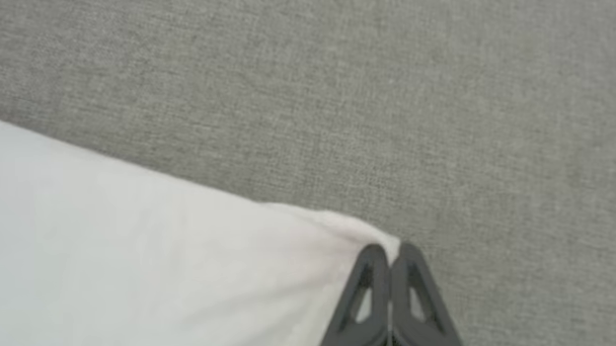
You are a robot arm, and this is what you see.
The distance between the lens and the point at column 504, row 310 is 14.8 cm.
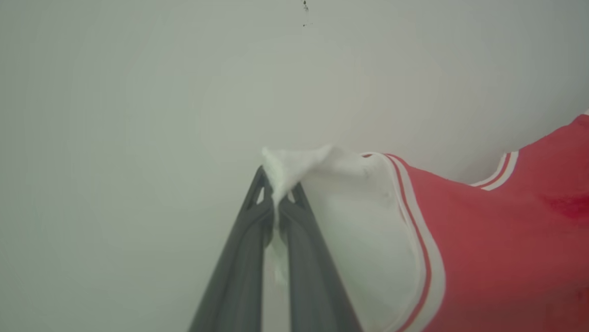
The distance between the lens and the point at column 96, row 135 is 23.9 cm.
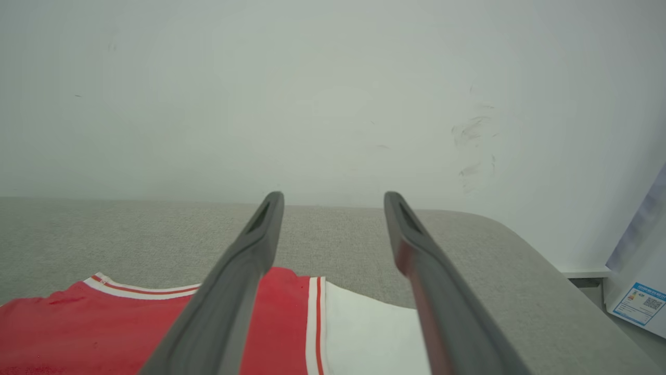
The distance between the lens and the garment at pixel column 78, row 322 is 20.2 cm.
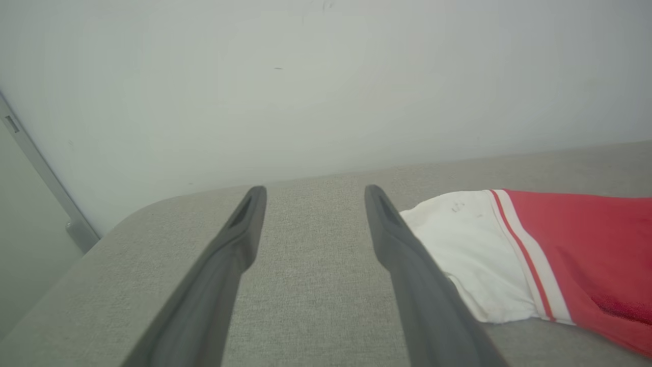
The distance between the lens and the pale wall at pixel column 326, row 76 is 49.0 cm.
